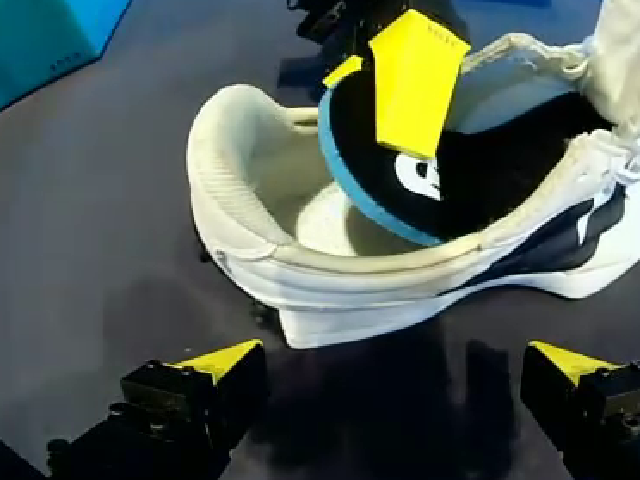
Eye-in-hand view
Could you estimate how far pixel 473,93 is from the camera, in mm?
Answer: 131 mm
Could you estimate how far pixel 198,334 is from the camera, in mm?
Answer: 191 mm
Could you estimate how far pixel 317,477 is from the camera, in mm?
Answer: 157 mm
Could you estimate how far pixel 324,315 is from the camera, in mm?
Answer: 154 mm
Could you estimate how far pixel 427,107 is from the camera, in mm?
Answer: 94 mm
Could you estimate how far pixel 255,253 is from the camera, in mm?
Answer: 100 mm
